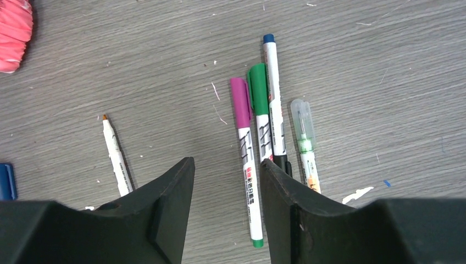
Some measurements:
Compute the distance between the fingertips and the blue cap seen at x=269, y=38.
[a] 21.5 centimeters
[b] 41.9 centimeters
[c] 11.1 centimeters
[c] 11.1 centimeters
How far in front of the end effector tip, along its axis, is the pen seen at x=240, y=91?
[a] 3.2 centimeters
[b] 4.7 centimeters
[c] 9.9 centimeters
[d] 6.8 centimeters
[d] 6.8 centimeters
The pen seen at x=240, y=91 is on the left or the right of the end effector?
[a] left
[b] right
[b] right
